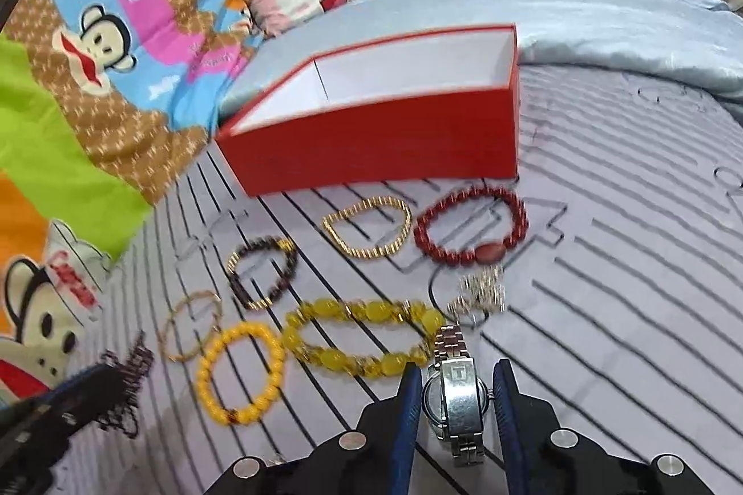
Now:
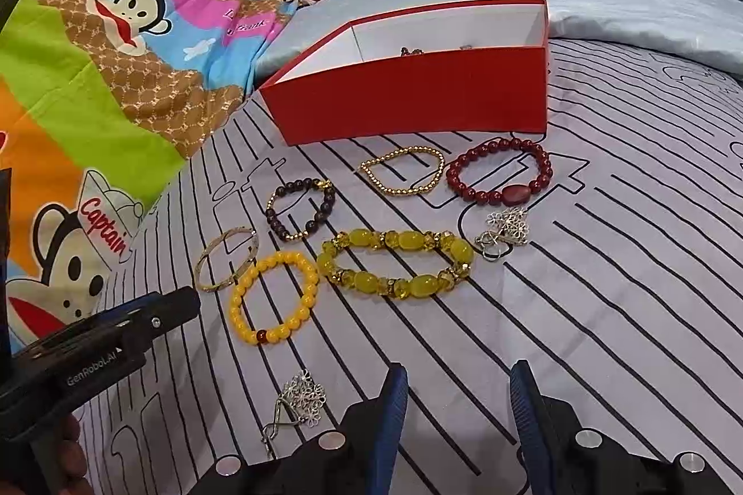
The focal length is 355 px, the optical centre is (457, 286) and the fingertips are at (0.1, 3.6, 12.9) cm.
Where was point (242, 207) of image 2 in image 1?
[205, 267]
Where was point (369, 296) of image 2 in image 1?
[339, 375]
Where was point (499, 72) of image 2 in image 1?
[466, 116]
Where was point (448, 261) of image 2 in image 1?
[420, 333]
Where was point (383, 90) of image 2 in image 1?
[347, 137]
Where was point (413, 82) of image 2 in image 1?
[377, 128]
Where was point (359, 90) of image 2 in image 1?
[322, 138]
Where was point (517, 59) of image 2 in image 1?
[484, 101]
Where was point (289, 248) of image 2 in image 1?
[253, 317]
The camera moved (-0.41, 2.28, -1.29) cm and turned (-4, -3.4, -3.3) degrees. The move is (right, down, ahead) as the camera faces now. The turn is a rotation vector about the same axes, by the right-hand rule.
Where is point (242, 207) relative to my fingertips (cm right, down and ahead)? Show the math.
In image 1: (205, 267)
Lens distortion: too large to triangulate
Depth by eye ≈ 24.2 cm
Right of the camera ≈ -17.3 cm
Down from the camera ≈ -6.4 cm
From the fingertips = (right, down, depth) - fingertips = (-17.3, -6.4, 24.2) - (0.1, 3.6, 12.9) = (-17.4, -10.0, 11.3) cm
Is that point where the fingertips would close? no
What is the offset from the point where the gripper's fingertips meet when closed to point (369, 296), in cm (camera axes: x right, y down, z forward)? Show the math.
In image 1: (339, 375)
Lens distortion: too large to triangulate
Depth by eye ≈ 17.9 cm
Right of the camera ≈ -4.6 cm
Down from the camera ≈ 0.5 cm
From the fingertips = (right, down, depth) - fingertips = (-4.6, 0.5, 17.9) - (0.1, 3.6, 12.9) = (-4.7, -3.1, 5.0) cm
Is that point where the fingertips would close? no
